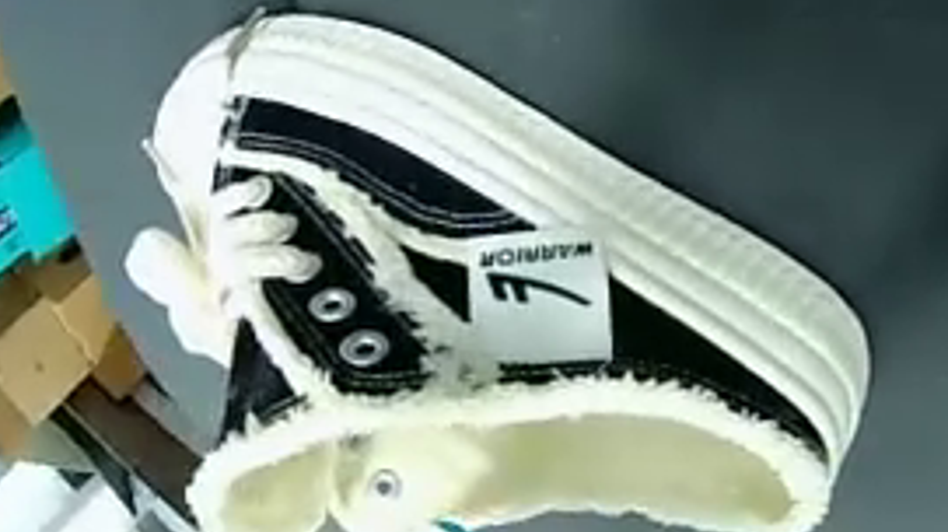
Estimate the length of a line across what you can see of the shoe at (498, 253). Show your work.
True size ≈ 13.0 cm
Edge pixels: (498, 89), (498, 523)
Size in the image = 523 - 89 = 434 px
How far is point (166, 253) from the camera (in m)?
0.21
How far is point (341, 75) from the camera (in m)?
0.21
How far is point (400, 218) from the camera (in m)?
0.20
